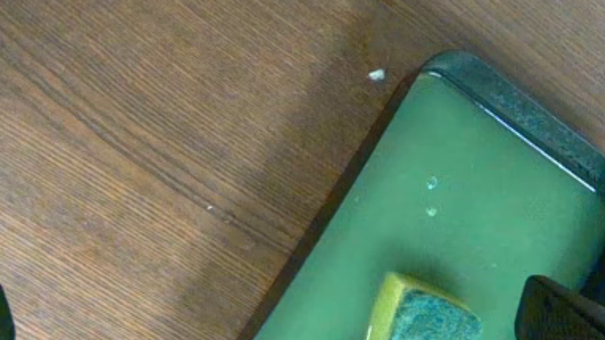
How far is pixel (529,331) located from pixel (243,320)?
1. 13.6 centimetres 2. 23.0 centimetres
2
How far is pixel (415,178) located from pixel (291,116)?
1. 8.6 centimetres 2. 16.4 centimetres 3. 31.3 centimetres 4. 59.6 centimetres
1
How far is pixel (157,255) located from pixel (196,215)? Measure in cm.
3.1 centimetres
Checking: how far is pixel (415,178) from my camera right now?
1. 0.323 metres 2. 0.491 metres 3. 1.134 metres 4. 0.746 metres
1
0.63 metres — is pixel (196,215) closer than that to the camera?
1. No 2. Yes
2
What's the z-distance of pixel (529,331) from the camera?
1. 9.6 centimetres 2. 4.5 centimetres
1
